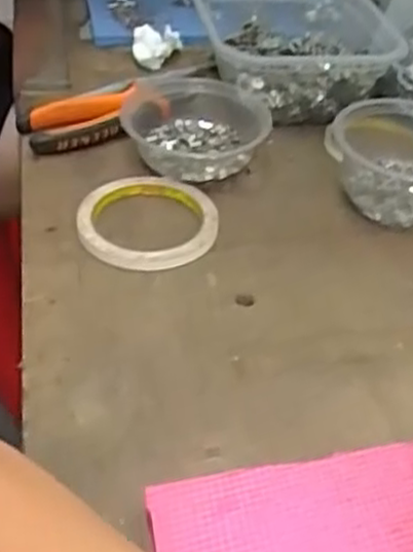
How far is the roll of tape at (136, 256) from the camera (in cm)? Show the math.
Edge pixels: (76, 224), (219, 224)
Physical size: about 10.4 cm
Size in pixels = 219 - 76 = 143 px
Focal length: about 760 px
Distance from the camera = focal length * physical size / size in pixels = 760 * 10.4 / 143 = 55.3 cm
